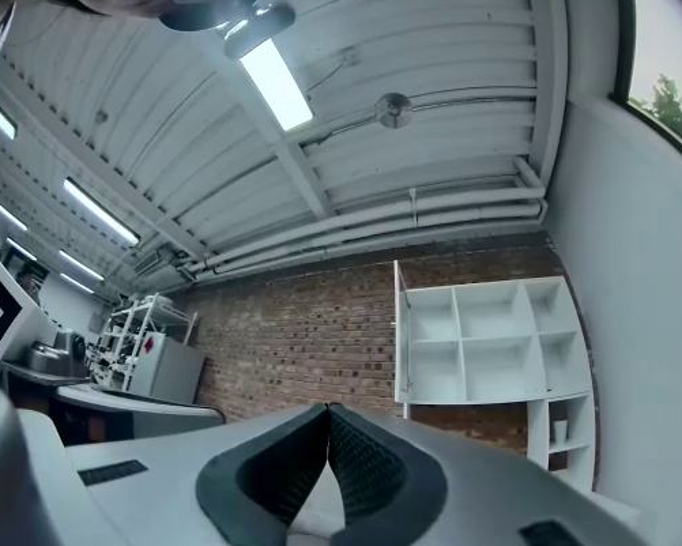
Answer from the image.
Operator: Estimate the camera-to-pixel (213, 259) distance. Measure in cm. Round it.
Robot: 217 cm
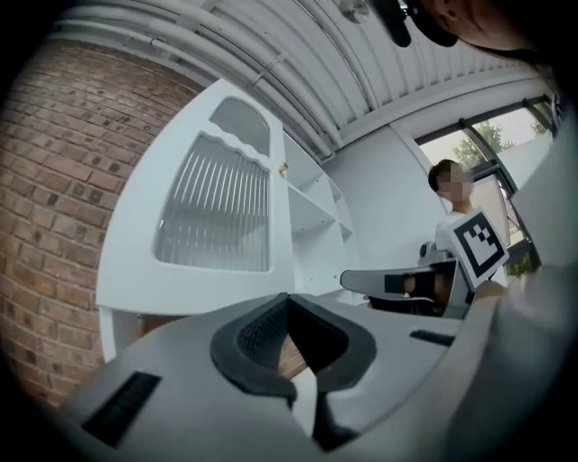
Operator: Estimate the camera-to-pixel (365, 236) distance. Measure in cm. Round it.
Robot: 110 cm
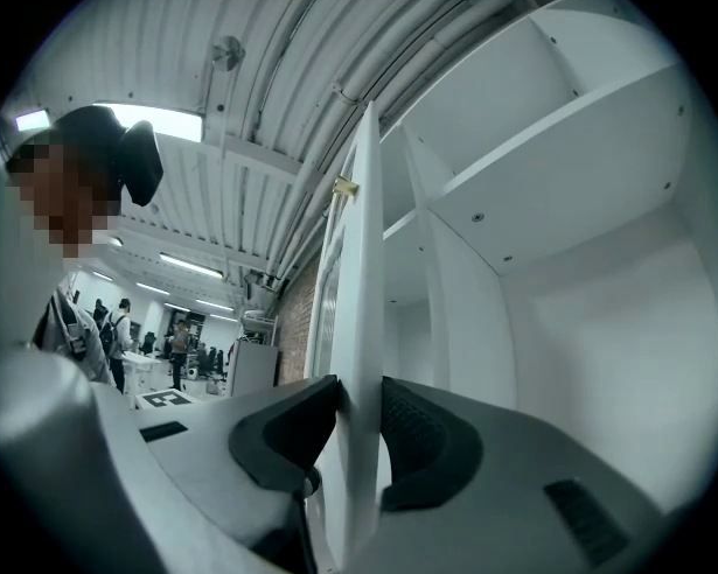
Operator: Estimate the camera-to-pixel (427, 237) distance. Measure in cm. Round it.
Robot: 17 cm
